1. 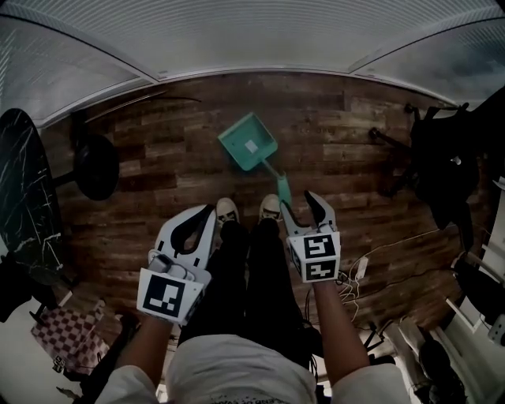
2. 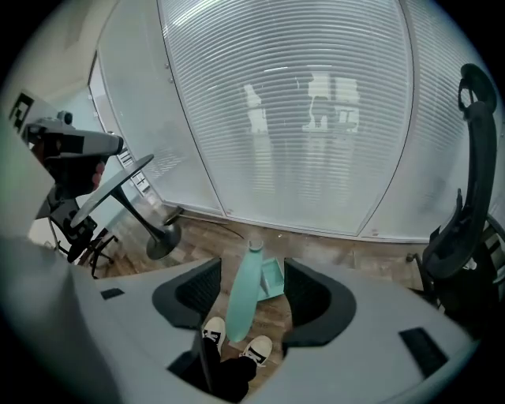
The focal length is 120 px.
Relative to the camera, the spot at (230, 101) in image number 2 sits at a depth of 0.47 meters.
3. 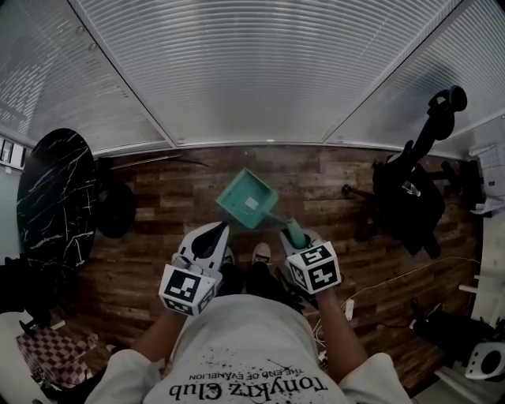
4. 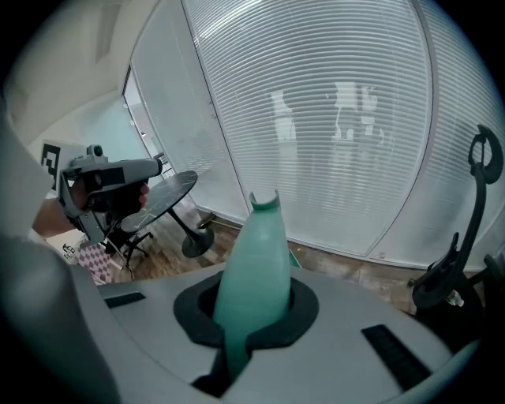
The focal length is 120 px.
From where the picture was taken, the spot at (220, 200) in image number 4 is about 1.37 meters away.
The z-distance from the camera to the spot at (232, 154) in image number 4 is 0.84 meters.
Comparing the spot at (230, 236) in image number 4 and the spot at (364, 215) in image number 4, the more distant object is the spot at (230, 236) in image number 4.
